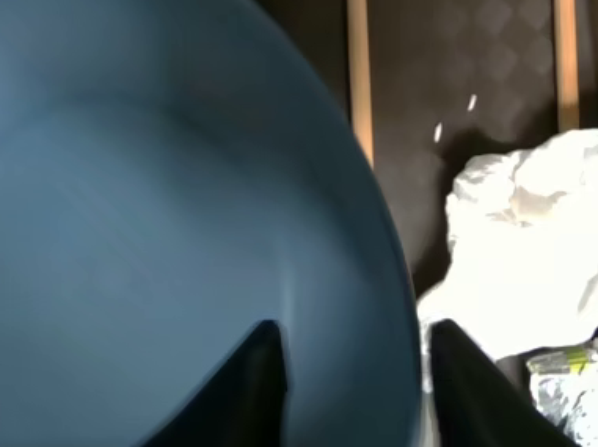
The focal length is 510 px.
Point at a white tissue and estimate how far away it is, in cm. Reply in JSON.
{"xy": [557, 240], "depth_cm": 17.9}
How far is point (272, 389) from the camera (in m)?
0.082
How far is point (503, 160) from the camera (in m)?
0.184
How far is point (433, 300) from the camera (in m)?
0.185
